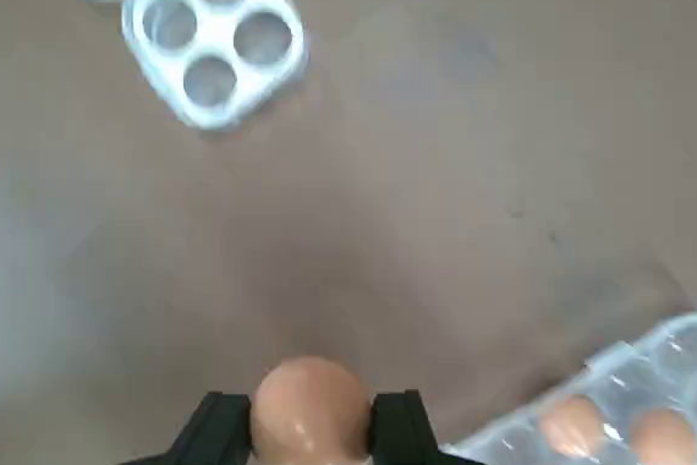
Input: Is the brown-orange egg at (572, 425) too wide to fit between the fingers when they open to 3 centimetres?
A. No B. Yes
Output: B. Yes
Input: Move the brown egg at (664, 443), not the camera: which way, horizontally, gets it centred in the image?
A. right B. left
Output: B. left
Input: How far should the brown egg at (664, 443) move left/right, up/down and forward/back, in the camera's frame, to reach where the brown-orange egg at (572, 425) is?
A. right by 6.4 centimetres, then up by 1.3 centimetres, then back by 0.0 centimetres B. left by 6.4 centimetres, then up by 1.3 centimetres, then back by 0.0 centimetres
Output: B. left by 6.4 centimetres, then up by 1.3 centimetres, then back by 0.0 centimetres
